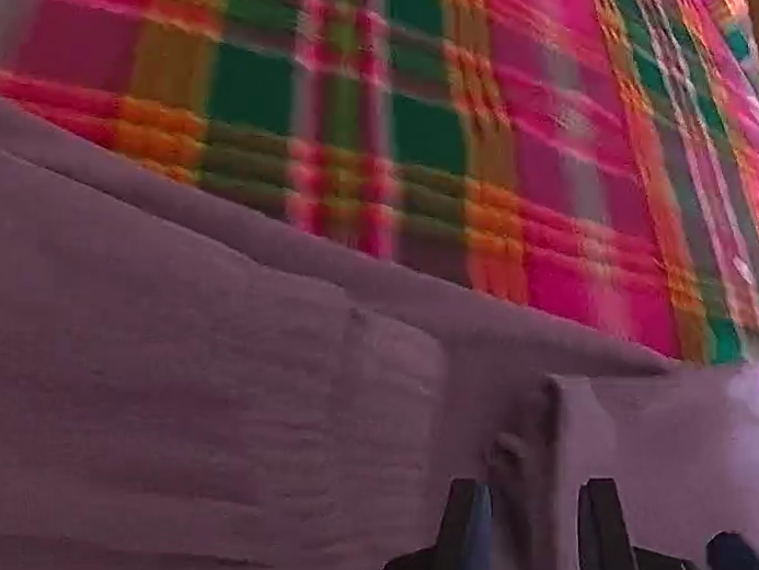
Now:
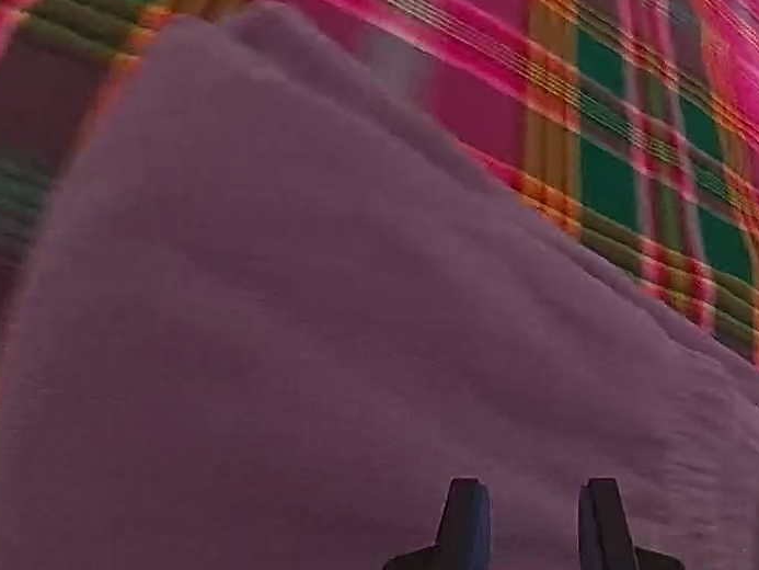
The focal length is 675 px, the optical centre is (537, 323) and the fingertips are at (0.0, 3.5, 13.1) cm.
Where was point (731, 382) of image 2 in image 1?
[360, 308]
